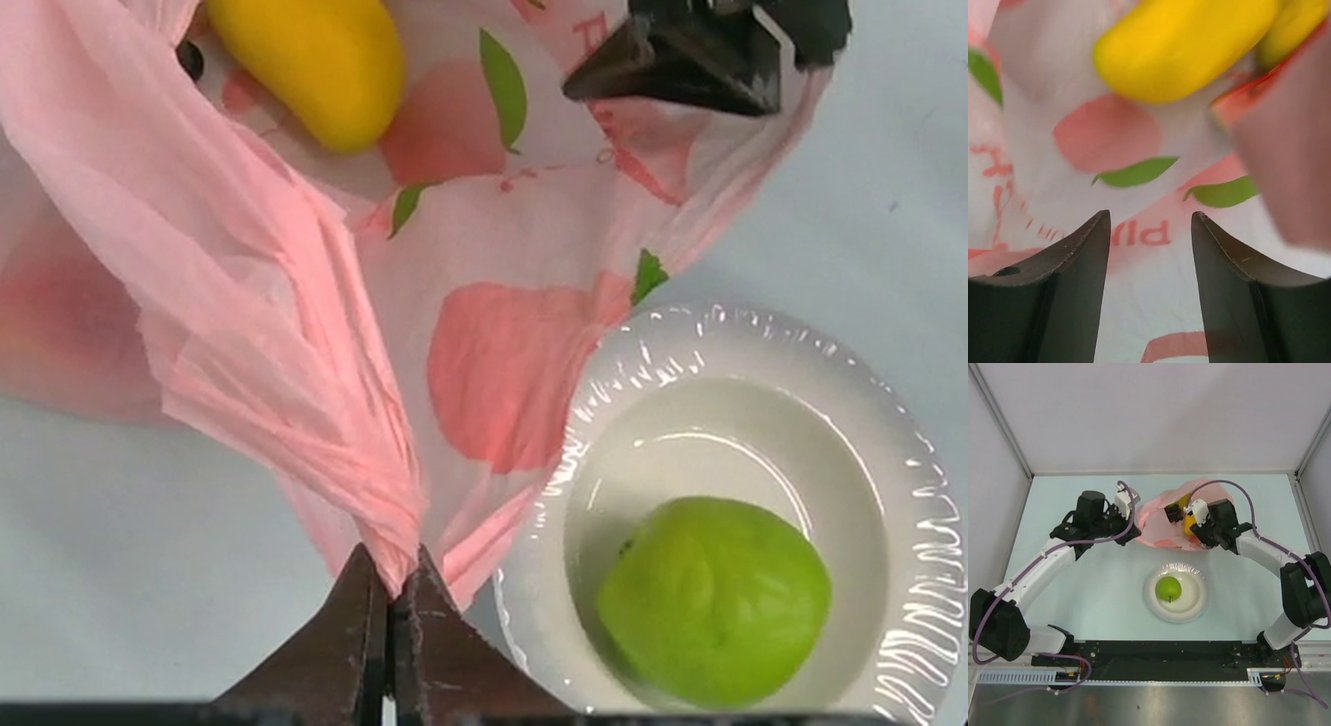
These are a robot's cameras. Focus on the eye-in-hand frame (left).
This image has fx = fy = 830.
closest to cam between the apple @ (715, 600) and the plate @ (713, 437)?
It's the apple.
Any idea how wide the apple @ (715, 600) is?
74mm wide.
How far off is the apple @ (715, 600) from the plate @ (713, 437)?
It comes to 102mm.
